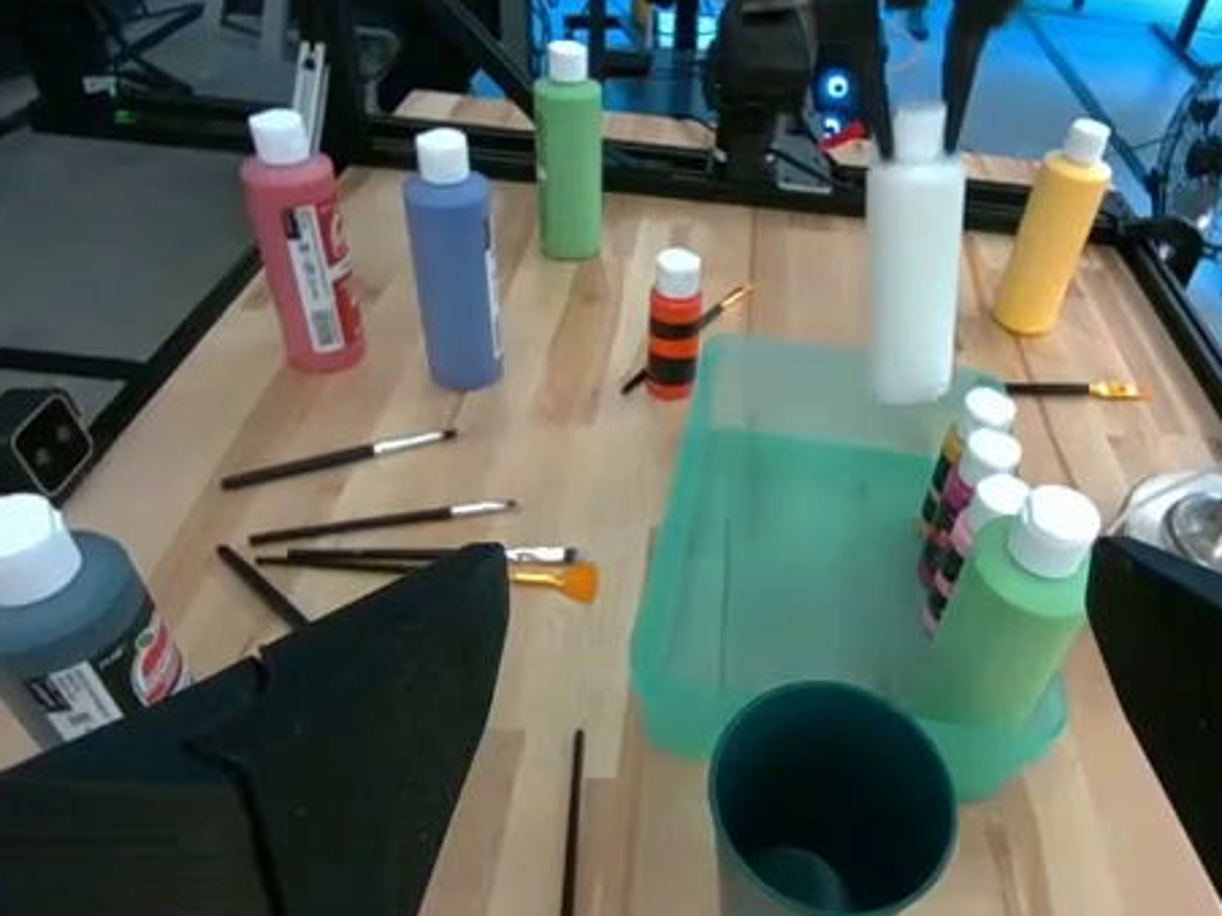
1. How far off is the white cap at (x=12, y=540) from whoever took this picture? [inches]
Maybe 10.0 in.
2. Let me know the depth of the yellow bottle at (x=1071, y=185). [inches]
Approximately 24.5 in.
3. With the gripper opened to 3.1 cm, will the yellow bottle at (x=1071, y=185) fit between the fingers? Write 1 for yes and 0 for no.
0
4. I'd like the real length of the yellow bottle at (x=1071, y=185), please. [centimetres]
It's about 16.6 cm long.
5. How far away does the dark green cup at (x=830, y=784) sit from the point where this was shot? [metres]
Close to 0.343 m.
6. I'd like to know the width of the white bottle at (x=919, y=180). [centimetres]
Somewhere near 4.6 cm.
